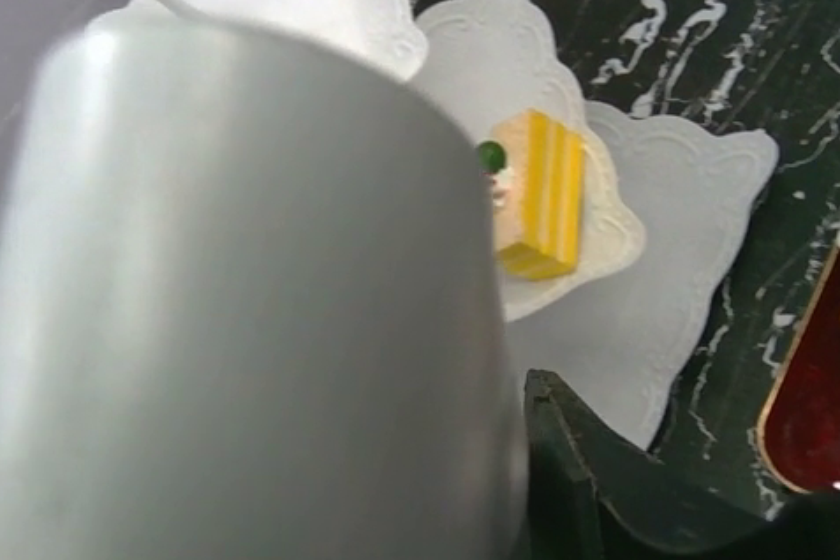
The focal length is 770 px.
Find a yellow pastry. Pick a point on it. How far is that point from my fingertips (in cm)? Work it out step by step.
Where the fingertips would meet: at (425, 387), depth ~ 14.9 cm
Yellow pastry: at (534, 148), depth ~ 31.9 cm
Forward = object depth - fingertip depth = 31.9 - 14.9 = 17.0 cm
Right of the fingertips ~ 3.6 cm
Down from the fingertips ~ -7.9 cm
Distance = sqrt(forward**2 + right**2 + down**2) = sqrt(17.0**2 + 3.6**2 + (-7.9)**2) = 19.1 cm
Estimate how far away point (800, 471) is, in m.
0.373
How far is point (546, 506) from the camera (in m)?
0.105
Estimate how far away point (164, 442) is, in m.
0.068
